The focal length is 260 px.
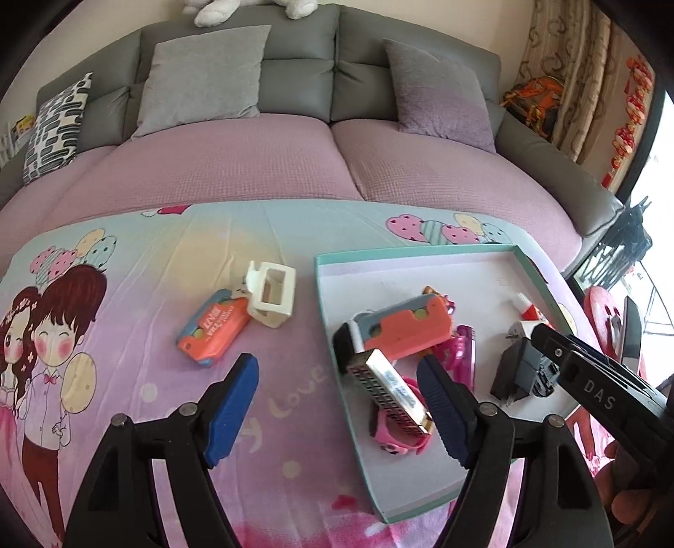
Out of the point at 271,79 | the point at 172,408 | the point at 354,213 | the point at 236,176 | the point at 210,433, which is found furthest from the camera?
the point at 271,79

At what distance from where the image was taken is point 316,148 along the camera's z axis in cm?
50.1

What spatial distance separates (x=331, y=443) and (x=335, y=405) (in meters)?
0.032

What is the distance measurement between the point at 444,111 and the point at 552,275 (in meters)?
0.623

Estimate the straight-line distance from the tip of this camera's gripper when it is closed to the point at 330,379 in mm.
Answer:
82

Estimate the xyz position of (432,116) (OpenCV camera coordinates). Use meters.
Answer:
(0.299, -0.539, 0.628)

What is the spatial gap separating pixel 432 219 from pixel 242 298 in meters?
0.291

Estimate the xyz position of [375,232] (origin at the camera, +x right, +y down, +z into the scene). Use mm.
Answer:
(49, -73, 319)

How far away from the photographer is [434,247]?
27.3cm

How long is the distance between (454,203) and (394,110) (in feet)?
1.701

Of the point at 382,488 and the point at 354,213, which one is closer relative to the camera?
the point at 382,488

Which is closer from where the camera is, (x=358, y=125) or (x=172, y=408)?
(x=172, y=408)

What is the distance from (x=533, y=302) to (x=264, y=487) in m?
0.373

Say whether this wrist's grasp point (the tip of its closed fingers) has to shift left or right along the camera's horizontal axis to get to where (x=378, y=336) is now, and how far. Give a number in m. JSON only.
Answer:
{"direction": "right", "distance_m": 0.032}

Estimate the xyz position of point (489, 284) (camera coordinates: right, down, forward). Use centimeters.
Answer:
(19.5, -0.8, 28.8)

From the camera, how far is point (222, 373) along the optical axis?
0.632ft

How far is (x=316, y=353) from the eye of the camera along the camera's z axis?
0.709 ft

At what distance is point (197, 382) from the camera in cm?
18.4

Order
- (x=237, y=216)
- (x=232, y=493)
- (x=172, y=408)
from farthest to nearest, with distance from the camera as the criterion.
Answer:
(x=237, y=216) > (x=172, y=408) > (x=232, y=493)

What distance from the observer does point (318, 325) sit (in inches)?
9.16

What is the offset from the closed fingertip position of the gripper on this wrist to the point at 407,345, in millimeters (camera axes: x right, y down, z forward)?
(53, 5, 50)

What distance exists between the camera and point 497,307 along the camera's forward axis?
0.265 meters

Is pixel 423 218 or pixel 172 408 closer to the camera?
pixel 172 408

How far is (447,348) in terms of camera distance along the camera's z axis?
0.187 meters

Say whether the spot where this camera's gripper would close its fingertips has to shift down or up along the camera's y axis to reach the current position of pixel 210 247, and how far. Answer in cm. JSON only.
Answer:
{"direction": "up", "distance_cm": 8.4}

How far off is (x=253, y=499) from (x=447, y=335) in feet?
0.623

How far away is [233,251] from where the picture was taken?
0.886ft
